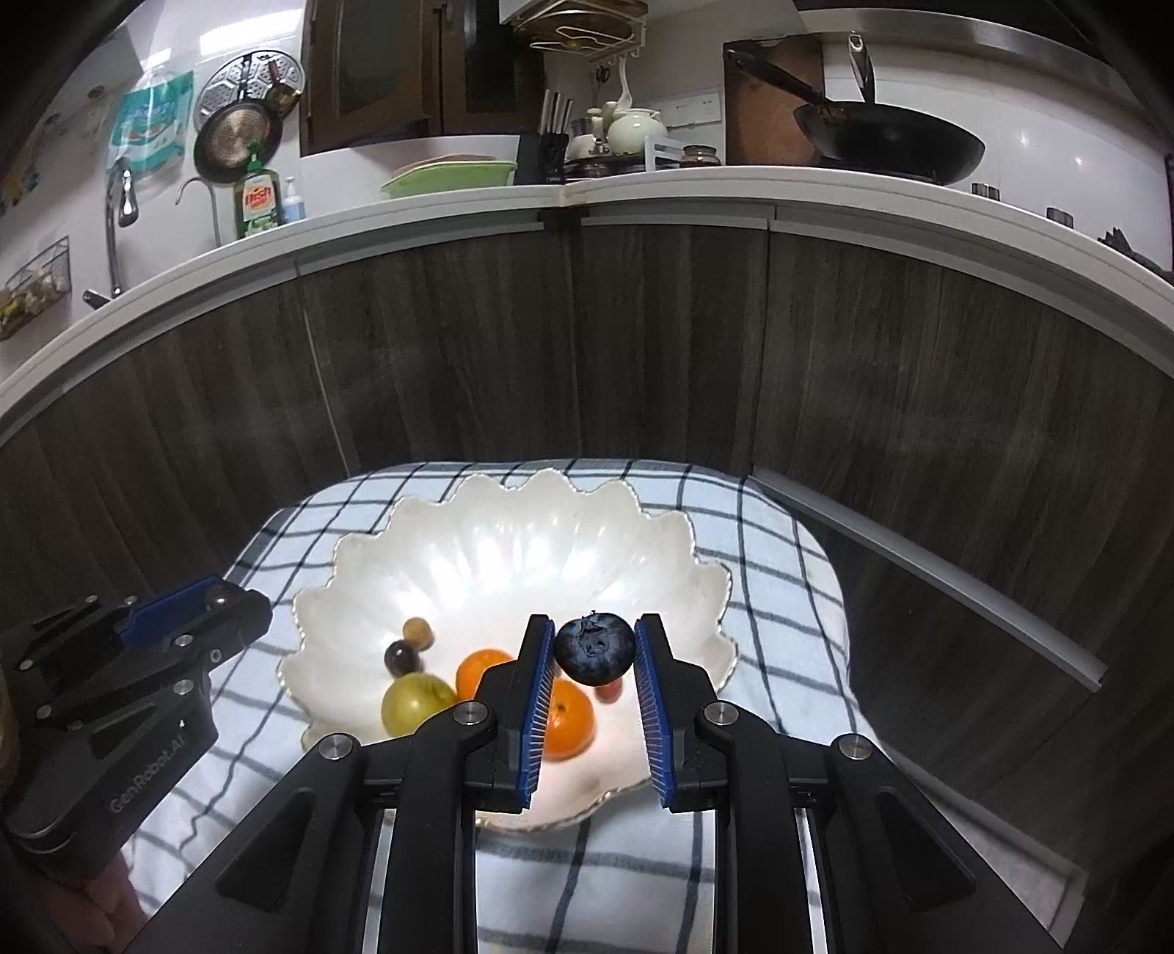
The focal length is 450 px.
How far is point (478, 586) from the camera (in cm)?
35.4
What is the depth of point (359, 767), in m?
0.06
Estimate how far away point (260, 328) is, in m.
0.44
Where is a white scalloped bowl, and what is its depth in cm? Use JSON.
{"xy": [486, 558], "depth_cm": 36.3}
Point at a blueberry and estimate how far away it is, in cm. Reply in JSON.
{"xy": [593, 647], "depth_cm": 11.3}
